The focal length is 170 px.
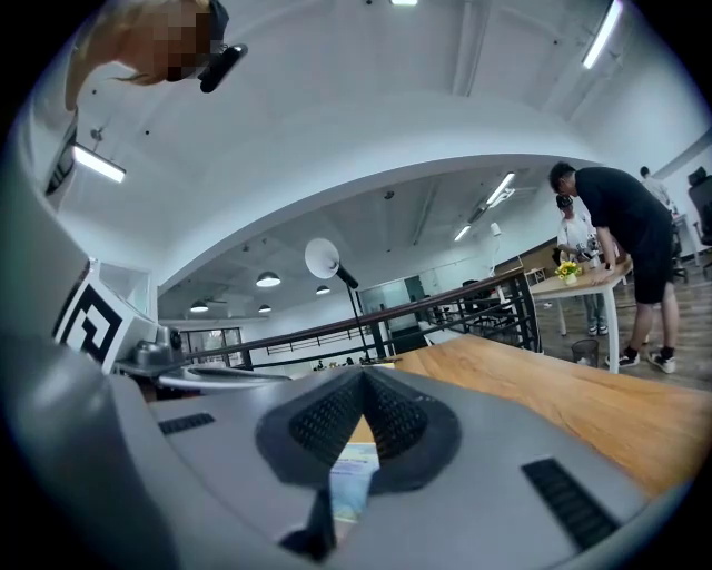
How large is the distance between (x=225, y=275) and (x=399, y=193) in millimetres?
5898

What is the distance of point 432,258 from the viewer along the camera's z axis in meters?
6.157

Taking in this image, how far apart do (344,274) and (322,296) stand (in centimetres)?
581.6

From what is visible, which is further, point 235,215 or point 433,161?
point 235,215

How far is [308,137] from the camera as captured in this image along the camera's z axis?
5.140ft

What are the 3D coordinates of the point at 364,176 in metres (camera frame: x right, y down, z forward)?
(0.036, -0.945, 1.339)

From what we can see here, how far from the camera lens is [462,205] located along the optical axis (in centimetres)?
435.3

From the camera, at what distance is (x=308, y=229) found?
4203mm

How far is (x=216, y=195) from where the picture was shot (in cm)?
173.4

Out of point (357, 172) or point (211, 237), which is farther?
point (211, 237)

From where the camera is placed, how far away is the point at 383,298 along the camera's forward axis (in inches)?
254.53

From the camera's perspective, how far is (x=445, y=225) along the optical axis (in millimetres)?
5370

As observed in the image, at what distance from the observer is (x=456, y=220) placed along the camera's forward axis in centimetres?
515.5

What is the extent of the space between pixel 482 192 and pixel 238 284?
833.5 cm

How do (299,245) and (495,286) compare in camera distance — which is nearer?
(495,286)

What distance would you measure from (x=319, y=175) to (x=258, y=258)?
4.092 meters

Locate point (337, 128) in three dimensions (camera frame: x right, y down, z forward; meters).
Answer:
(-0.261, -1.785, 1.523)

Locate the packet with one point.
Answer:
(354, 478)
